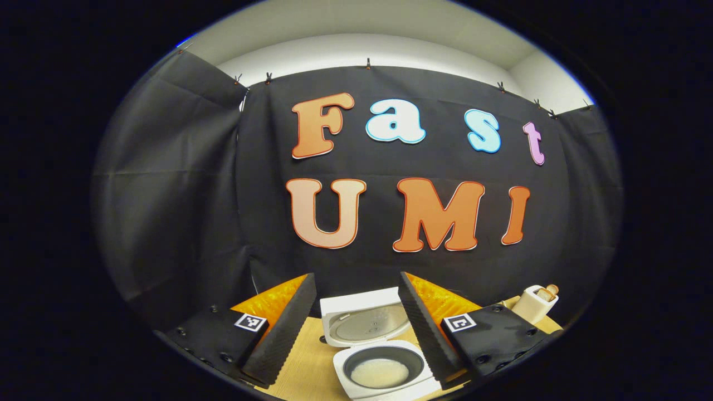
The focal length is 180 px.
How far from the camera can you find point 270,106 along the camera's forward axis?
0.601 metres

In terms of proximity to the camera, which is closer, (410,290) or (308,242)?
(410,290)

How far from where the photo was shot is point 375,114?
566 mm

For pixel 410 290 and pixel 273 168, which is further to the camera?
pixel 273 168

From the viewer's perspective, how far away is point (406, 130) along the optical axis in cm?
55.7

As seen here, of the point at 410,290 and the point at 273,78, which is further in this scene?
the point at 273,78

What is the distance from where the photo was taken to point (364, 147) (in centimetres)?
57.6

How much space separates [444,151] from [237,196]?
2.740 feet

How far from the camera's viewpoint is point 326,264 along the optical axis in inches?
24.43

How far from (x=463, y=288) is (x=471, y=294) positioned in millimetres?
75

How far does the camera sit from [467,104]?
52.8cm

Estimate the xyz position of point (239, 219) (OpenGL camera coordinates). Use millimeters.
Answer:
(-514, -81, -646)

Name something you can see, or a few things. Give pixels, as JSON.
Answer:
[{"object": "white rice cooker", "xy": [384, 379]}]

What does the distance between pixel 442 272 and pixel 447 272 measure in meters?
0.022

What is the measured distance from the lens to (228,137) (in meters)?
0.567

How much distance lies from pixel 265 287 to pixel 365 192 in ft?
2.297

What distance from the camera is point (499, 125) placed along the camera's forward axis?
1.697ft

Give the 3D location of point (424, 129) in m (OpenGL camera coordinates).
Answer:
(0.234, 0.294, -0.552)
